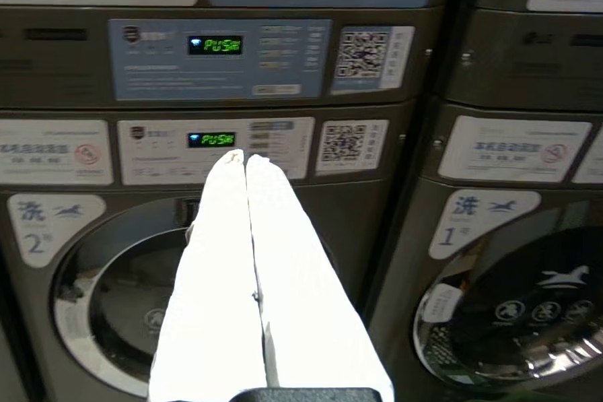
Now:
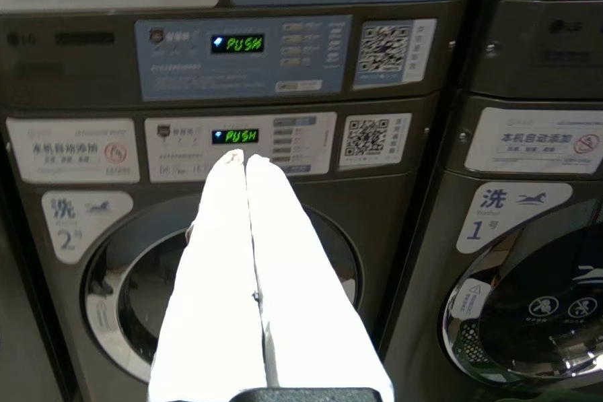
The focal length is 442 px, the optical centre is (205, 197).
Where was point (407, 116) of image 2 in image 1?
[384, 123]
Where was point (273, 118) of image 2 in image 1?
[250, 122]
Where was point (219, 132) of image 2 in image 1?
[195, 135]
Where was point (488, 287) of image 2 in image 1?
[458, 292]
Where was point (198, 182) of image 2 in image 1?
[175, 185]
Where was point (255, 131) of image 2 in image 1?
[232, 135]
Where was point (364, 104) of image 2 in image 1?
[341, 110]
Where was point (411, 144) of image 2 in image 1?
[387, 150]
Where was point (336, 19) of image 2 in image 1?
[315, 23]
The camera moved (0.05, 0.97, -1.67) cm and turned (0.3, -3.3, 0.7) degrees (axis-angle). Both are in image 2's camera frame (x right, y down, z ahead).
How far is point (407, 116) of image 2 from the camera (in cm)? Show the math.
Same point in image 1: (384, 123)
Lens distortion: small
Without the rotation = (384, 123) rotated by (-0.3, 3.3, -0.7) degrees = (413, 121)
Disparity in x = 413 - 407 = 6 px, too small to triangulate
Estimated depth ~ 66.3 cm
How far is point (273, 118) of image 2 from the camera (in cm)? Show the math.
Same point in image 1: (250, 122)
Lens distortion: small
Without the rotation = (250, 122) rotated by (-0.3, 3.3, -0.7) degrees = (275, 123)
Disparity in y = 123 - 118 = 5 px, too small to triangulate
Estimated depth ~ 64.0 cm
